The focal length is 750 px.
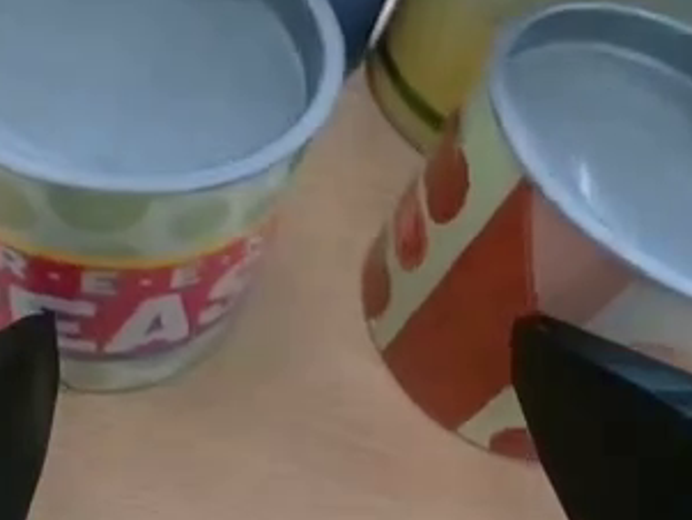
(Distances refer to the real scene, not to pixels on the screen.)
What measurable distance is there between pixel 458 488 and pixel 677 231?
0.190 ft

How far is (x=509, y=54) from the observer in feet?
0.392

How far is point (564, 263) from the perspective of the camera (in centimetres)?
10.7

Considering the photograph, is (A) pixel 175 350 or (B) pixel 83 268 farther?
(A) pixel 175 350

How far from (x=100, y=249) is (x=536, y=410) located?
63 mm

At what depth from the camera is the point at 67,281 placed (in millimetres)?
96

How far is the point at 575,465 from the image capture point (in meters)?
0.099

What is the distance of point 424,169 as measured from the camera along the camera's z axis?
13.6 centimetres

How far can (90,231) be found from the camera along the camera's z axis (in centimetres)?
8.7

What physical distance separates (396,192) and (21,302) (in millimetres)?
96

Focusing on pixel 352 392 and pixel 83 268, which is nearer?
pixel 83 268

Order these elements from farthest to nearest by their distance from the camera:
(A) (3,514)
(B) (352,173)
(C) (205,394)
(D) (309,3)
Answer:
(B) (352,173) → (C) (205,394) → (D) (309,3) → (A) (3,514)

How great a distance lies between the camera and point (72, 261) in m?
0.092

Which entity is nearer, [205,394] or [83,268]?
[83,268]

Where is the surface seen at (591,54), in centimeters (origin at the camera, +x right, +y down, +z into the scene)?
(4.1, -3.5, 13.1)

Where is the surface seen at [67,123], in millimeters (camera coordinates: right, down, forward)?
(-35, -17, 88)

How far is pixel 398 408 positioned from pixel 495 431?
0.057ft

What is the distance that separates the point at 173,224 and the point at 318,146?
90 millimetres

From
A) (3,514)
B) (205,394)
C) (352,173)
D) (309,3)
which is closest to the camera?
(3,514)

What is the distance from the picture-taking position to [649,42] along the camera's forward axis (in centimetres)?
13.3

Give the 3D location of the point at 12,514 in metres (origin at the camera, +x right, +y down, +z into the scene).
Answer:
(-0.040, 0.031, 0.085)

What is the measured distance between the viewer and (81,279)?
0.314ft

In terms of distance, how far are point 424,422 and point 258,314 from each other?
0.121 feet
